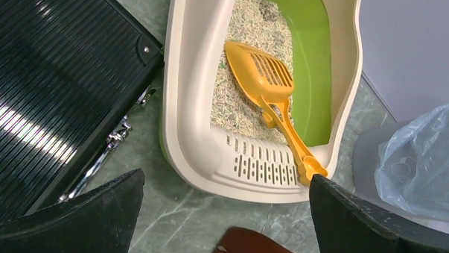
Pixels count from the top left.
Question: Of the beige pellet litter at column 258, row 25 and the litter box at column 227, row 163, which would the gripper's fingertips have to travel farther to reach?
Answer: the beige pellet litter

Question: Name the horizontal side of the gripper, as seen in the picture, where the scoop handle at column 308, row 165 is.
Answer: right

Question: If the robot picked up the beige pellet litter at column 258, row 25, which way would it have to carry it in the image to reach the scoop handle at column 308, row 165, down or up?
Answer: down

